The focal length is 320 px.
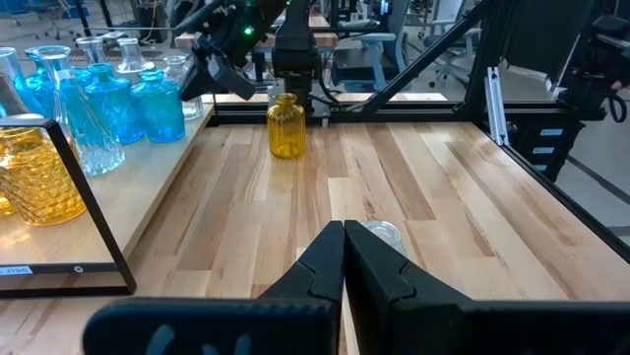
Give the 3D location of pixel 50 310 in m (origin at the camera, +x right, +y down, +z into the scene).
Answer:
(-0.248, 0.121, 0.294)

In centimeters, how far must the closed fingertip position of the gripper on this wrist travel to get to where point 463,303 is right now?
7.2

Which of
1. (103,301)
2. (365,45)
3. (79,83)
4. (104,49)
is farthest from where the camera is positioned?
(365,45)

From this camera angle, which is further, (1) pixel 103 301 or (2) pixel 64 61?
(2) pixel 64 61

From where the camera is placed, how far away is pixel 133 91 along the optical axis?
0.445 metres

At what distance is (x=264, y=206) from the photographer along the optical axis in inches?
16.80

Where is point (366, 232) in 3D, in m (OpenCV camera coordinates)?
(0.014, 0.015, 0.093)

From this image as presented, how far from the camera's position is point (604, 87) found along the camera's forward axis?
0.612 m

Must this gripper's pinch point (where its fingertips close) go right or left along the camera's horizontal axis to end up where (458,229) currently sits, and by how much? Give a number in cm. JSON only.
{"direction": "right", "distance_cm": 16.3}

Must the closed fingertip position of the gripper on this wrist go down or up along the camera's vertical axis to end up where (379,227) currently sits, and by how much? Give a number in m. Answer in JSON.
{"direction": "down", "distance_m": 0.022}

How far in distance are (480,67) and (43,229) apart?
70.5 centimetres

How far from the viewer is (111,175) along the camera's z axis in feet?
1.326

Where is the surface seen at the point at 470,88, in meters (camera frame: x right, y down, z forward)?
(0.305, -0.183, 0.631)

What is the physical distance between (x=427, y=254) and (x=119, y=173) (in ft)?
1.291

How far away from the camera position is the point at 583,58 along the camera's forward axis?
607mm

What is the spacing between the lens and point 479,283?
1.056 ft

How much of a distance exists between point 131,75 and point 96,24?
19.805 feet

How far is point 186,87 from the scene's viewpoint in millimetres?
433

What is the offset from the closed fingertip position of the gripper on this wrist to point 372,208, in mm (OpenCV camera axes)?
(64, 18, 314)

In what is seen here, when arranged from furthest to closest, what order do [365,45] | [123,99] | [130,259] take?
[365,45]
[123,99]
[130,259]

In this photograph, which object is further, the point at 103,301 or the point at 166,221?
the point at 166,221

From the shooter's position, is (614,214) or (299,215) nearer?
(299,215)

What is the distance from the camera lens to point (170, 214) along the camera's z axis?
1.349 ft

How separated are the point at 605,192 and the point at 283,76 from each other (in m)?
2.149

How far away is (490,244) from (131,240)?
15.33 inches

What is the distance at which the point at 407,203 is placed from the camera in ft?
1.417

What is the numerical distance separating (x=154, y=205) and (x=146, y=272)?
2.95 inches
